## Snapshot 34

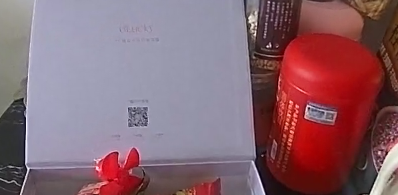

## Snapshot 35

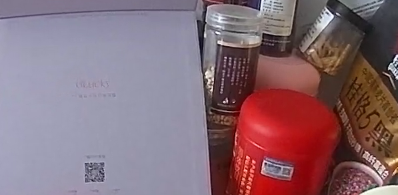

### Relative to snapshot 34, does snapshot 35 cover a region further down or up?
up

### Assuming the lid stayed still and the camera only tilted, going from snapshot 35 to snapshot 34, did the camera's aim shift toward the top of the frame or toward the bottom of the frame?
toward the bottom of the frame

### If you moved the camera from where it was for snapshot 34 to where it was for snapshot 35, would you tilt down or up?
up

